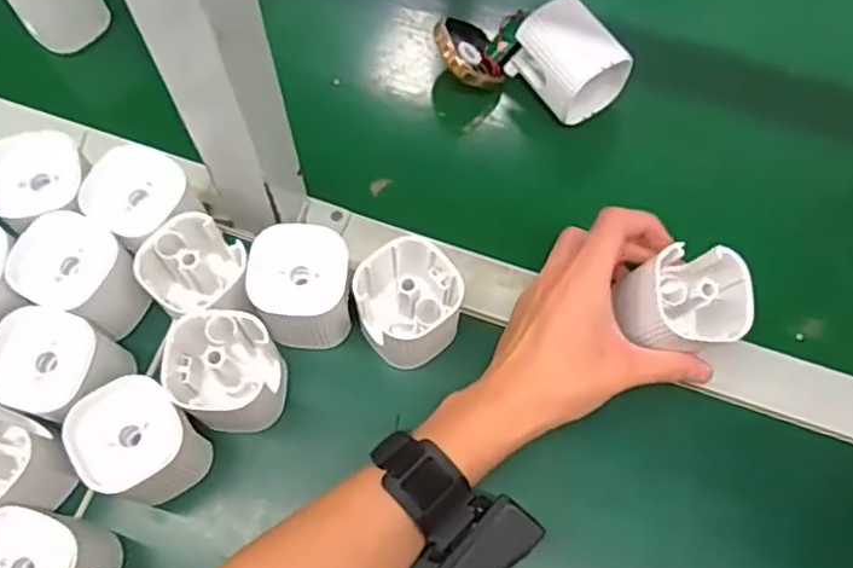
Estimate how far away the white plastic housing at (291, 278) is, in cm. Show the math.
Endpoints: (297, 223), (297, 348)
Real span: about 7.5 cm
Span in the image = 348 - 223 = 125 px
Focal length: about 700 px
Depth = focal length * real span / span in the image = 700 * 7.5 / 125 = 42.0 cm
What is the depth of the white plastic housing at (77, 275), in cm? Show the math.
Endpoints: (16, 238), (150, 305)
Real span: about 8.7 cm
Span in the image = sqrt((150 - 16)^2 + (305 - 238)^2) = 150 px
Depth = focal length * real span / span in the image = 700 * 8.7 / 150 = 40.6 cm
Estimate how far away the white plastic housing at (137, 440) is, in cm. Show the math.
Endpoints: (87, 394), (175, 497)
Real span: about 7.4 cm
Span in the image = sqrt((175 - 87)^2 + (497 - 394)^2) = 135 px
Depth = focal length * real span / span in the image = 700 * 7.4 / 135 = 38.4 cm
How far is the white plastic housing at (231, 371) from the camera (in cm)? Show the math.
Endpoints: (159, 376), (288, 376)
Real span: about 7.4 cm
Span in the image = 288 - 159 = 129 px
Depth = focal length * real span / span in the image = 700 * 7.4 / 129 = 40.2 cm
